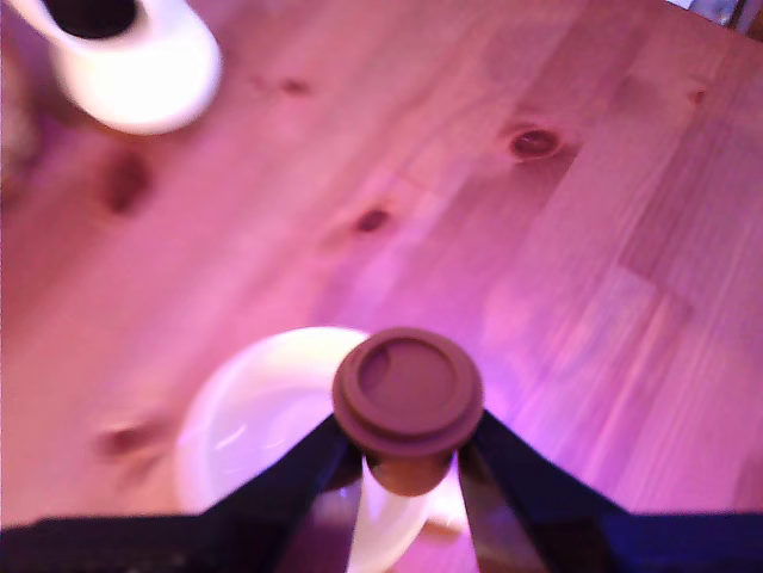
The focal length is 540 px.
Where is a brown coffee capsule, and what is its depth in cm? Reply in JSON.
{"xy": [407, 394], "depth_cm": 9.5}
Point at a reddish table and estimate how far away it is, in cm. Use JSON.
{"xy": [572, 239], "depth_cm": 29.1}
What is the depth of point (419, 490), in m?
0.112
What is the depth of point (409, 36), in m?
0.342
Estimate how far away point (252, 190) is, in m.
0.294
